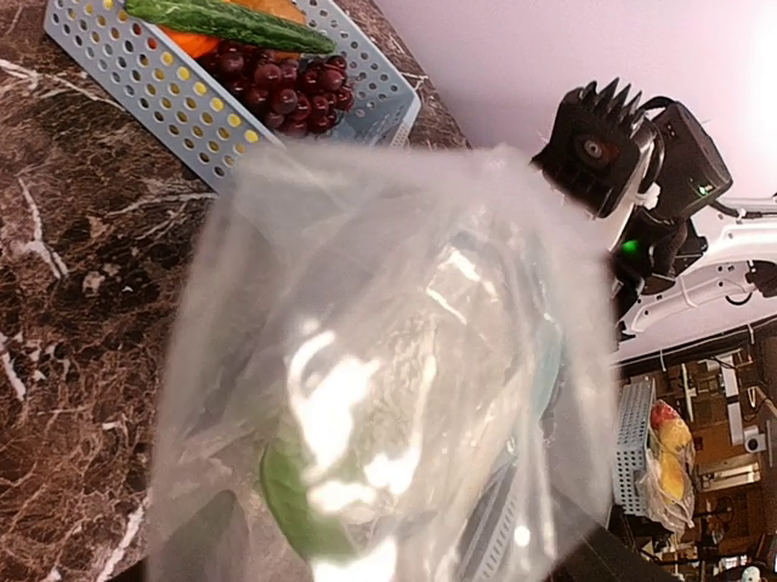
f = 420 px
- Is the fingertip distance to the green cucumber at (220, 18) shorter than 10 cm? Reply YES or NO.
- NO.
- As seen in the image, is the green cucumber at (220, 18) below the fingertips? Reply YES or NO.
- NO.
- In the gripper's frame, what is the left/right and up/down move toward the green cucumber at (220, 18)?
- Left: 10.4 cm, up: 16.0 cm.
